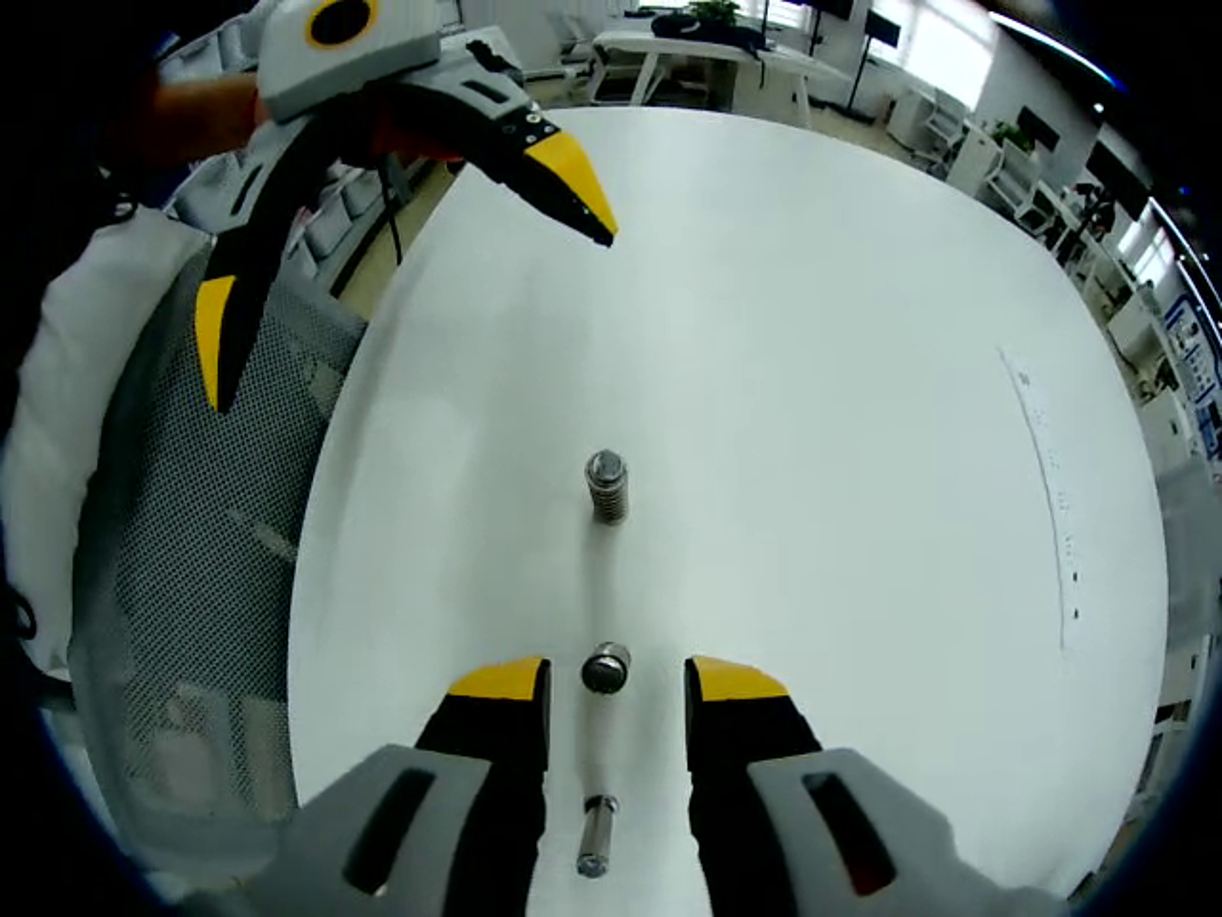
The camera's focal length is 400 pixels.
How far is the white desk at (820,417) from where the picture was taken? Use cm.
~22.2 centimeters.

